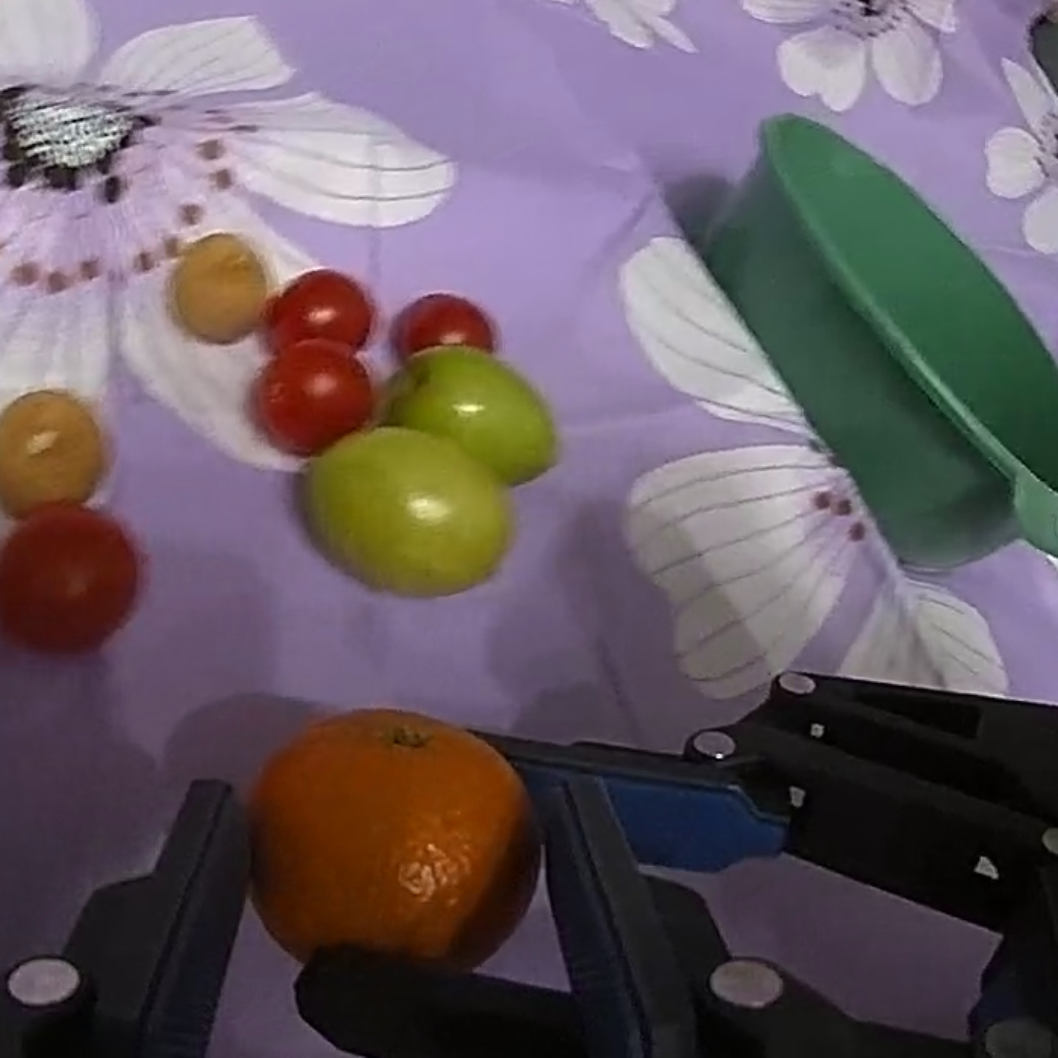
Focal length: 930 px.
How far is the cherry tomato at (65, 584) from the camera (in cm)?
17.2
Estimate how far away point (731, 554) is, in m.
0.271
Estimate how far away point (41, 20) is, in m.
0.264
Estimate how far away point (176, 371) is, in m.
0.222
